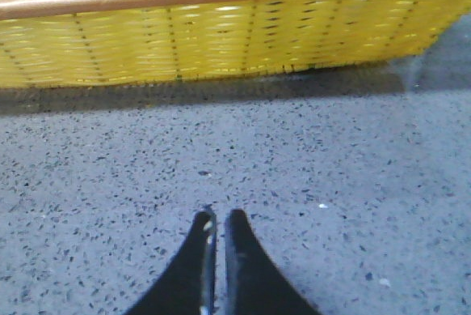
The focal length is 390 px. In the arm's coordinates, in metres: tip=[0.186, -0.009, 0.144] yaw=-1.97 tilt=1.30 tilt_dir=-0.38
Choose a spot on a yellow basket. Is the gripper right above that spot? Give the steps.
Yellow basket: at (274, 25)
Spot straight below the gripper: (225, 307)
Offset right in the picture ≈ 0.033 m
Offset up in the picture ≈ 0.120 m
Picture right, in the arm's axes = (cos(yaw), sin(yaw)) = (cos(-1.97), sin(-1.97)) = (-0.389, -0.921)
Picture up, in the arm's axes = (-sin(yaw), cos(yaw)) = (0.921, -0.389)
Move = offset right × picture right + offset up × picture up = 0.033 × (-0.389, -0.921) + 0.120 × (0.921, -0.389) = (0.098, -0.077) m
Goal = tip + move = (0.186, -0.009) + (0.098, -0.077) = (0.284, -0.086) m
Length of the move = √(0.098² + (-0.077)²) = 0.125 m
Lined up (within 0.02 m)? 0.125 ≥ 0.02, so no
